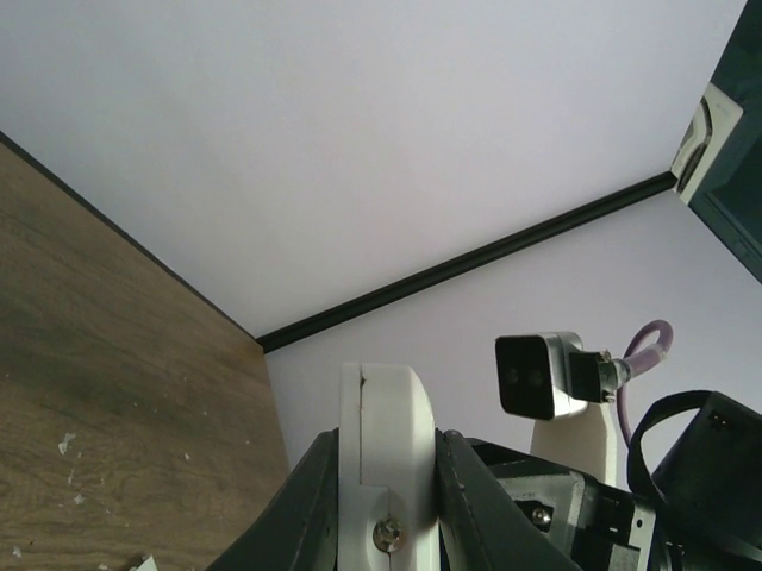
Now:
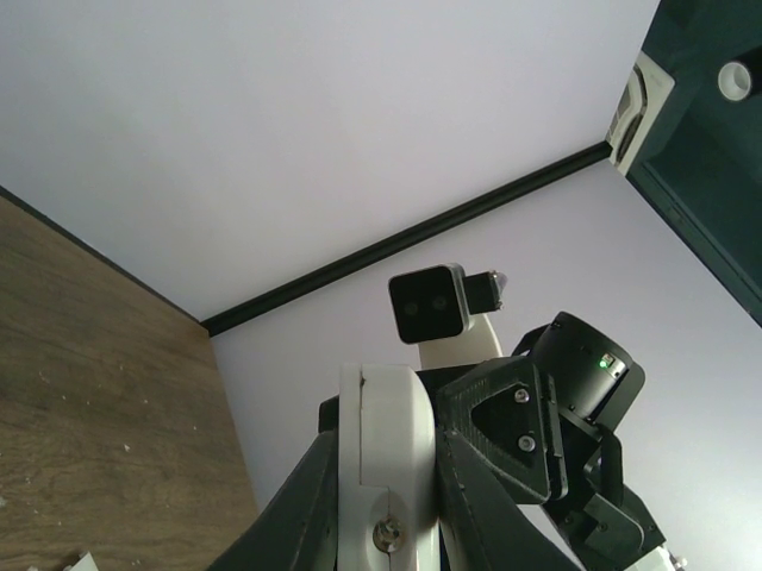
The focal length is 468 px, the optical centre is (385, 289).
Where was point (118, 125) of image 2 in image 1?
[197, 151]
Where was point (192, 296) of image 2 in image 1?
[250, 314]
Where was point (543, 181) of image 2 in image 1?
[602, 211]
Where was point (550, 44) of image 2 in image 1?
[615, 75]
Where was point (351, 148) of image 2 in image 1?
[411, 175]
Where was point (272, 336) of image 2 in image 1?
[323, 356]
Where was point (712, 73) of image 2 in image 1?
out of view
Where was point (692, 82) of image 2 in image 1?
[760, 111]
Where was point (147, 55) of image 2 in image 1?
[228, 87]
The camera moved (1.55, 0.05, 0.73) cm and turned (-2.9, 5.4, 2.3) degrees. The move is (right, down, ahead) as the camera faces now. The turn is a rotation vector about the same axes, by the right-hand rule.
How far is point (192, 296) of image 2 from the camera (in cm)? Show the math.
Same point in image 1: (250, 314)
Lens distortion: small
Without the rotation = (250, 314) rotated by (2.9, -5.4, -2.3) degrees = (202, 297)
Shift in x = 202 - 192 = 10 px
Pixels from centre = 202 - 385 = -183 px
Depth = (focal length * move right - pixels from centre * move ahead) / shift = (468 * 1.55 - (-183) * 0.73) / 10 = (725.4 - (-133.59)) / 10 = 858.99 / 10 = 85.9 cm
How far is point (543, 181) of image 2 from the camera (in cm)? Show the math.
Same point in image 1: (602, 211)
Lens distortion: small
Without the rotation = (602, 211) rotated by (2.9, -5.4, -2.3) degrees = (549, 182)
Shift in x = 549 - 543 = 6 px, too small to triangulate
Depth by eye ≈ 99.8 cm
